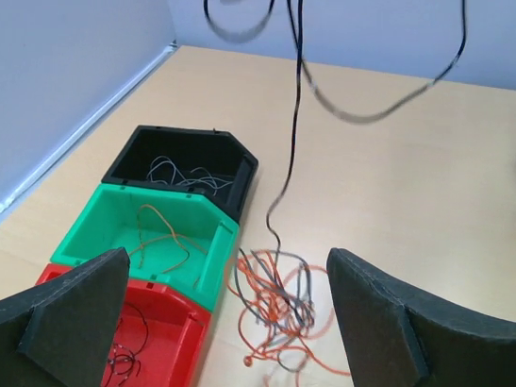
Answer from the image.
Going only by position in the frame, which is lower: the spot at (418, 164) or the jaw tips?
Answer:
The jaw tips are lower in the frame.
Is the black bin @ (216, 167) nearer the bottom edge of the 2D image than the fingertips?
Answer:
No.
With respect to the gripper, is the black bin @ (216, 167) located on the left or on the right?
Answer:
Left, judging by the image.
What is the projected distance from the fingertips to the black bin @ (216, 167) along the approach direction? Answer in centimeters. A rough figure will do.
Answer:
About 32 cm along the axis.
